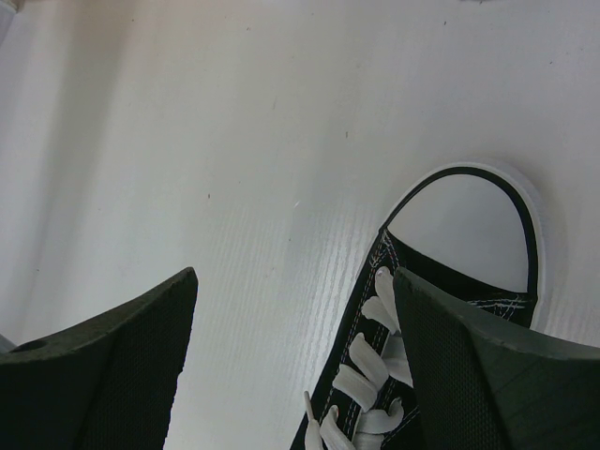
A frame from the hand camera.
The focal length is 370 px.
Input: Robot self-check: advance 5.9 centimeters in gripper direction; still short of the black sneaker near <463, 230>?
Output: nope
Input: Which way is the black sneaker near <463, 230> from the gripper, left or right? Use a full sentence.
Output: To center on the black sneaker near <463, 230>, the arm must translate right.
